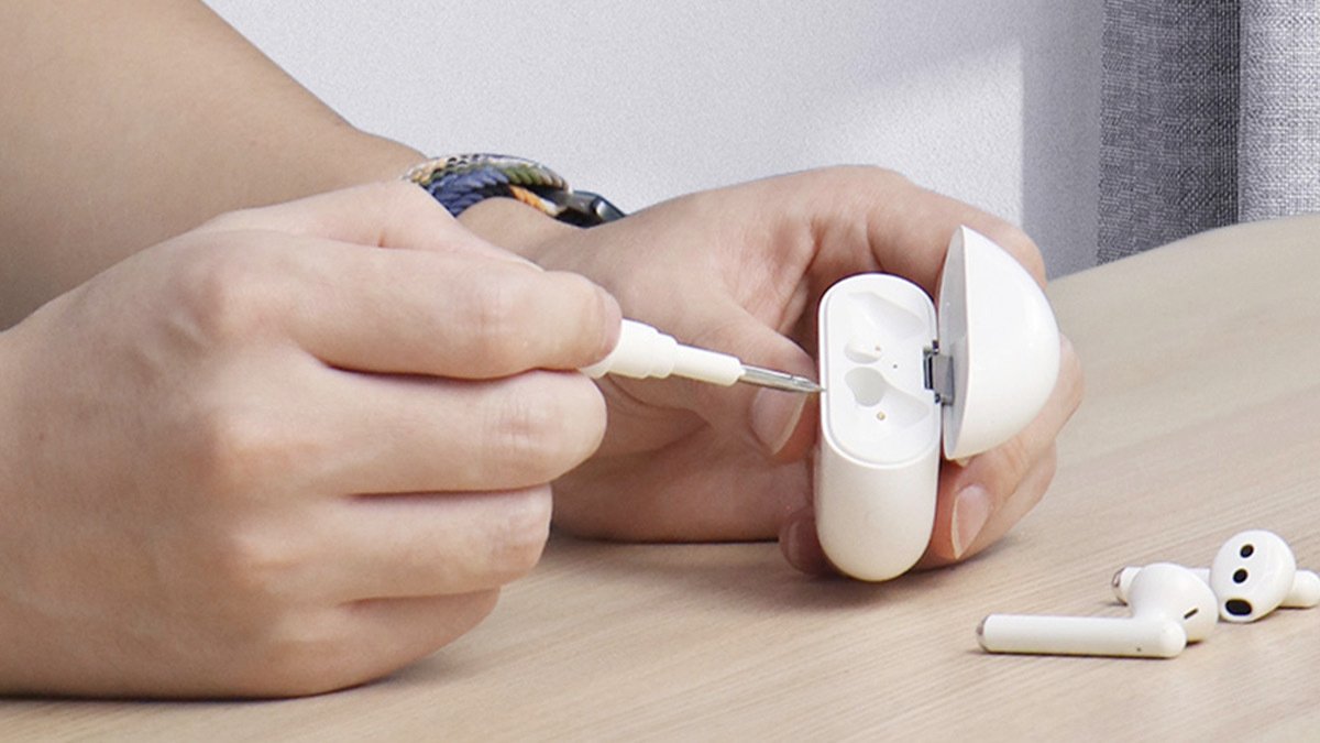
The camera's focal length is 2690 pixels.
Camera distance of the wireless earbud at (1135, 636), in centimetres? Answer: 45.1
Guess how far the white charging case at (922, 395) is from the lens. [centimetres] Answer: 49.6
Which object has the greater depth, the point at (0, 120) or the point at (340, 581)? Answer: point at (0, 120)
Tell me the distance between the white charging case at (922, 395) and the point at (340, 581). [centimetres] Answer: 11.8
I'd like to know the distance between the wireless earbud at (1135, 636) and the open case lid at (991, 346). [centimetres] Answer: 6.4
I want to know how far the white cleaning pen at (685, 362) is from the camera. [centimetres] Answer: 48.9
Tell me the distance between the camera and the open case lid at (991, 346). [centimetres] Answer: 48.8
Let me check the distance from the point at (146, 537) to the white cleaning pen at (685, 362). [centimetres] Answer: 10.6
